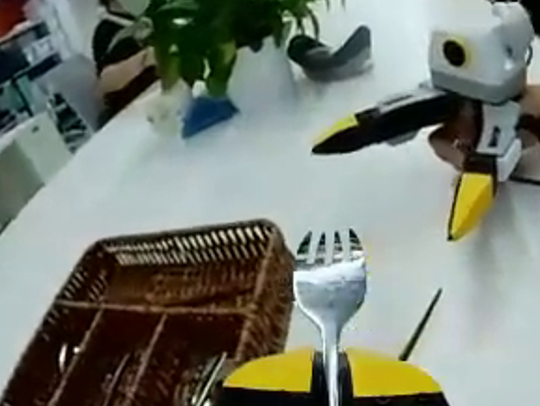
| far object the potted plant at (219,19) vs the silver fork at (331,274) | potted plant |
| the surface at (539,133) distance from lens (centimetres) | 27.1 |
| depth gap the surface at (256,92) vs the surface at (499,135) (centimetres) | 45.2 |
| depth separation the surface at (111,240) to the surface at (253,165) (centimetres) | 12.9 |
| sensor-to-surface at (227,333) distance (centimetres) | 29.5 |
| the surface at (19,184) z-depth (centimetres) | 258.5 |
